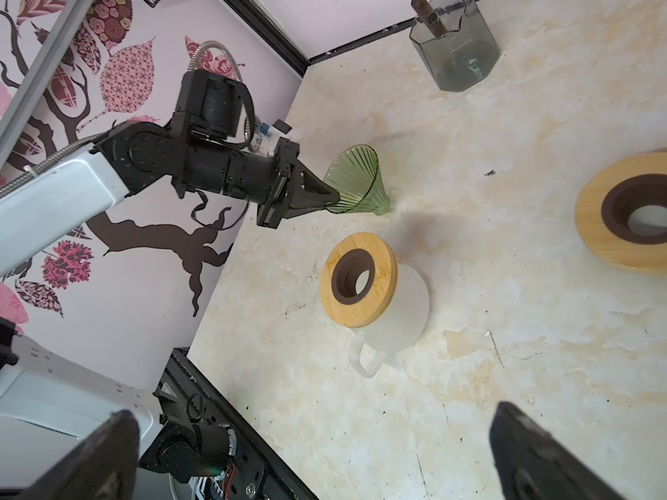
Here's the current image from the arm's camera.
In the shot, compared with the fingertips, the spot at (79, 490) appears lower.
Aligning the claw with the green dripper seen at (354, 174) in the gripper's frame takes 6cm right and 9cm down.
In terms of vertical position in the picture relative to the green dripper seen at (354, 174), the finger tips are further down.
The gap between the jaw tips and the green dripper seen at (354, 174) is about 44cm.
